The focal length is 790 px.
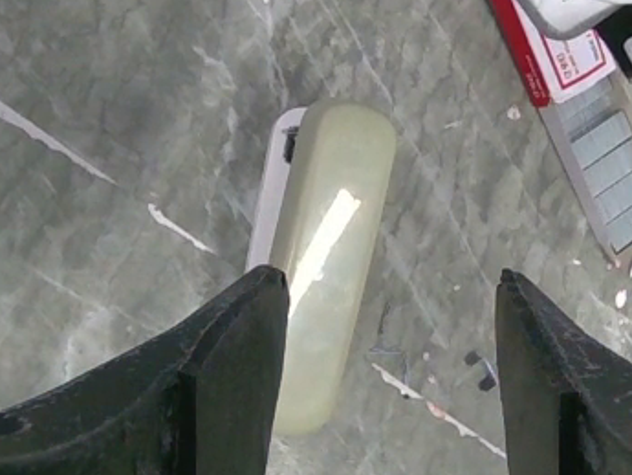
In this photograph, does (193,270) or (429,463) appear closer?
(193,270)

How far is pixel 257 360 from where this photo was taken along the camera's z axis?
0.417 ft

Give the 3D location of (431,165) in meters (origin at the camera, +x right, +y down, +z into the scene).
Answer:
(0.046, -0.028, 0.305)

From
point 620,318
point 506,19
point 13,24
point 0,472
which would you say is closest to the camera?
point 0,472

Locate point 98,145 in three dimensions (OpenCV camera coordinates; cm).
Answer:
(-7.0, -3.0, 26.7)

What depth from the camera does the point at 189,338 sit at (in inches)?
4.29

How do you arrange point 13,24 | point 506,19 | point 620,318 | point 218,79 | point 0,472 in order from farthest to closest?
point 620,318, point 506,19, point 218,79, point 13,24, point 0,472

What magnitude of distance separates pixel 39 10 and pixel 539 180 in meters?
0.196

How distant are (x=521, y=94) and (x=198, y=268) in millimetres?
148

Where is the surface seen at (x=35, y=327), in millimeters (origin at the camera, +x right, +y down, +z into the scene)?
(-86, 27, 262)

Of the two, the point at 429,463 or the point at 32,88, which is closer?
the point at 32,88

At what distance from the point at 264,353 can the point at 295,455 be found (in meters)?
0.165

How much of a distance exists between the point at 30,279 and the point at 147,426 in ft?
0.635

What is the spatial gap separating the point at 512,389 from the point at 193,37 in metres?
0.197

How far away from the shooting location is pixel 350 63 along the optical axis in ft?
0.966

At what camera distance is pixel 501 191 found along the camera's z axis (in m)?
0.315

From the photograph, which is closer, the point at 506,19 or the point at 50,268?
the point at 50,268

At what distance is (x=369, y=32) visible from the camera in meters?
0.297

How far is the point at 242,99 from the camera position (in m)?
0.282

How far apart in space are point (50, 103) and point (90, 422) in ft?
0.658

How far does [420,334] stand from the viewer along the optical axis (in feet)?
0.995

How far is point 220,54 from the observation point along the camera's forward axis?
0.279m

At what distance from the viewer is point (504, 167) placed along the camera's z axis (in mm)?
315
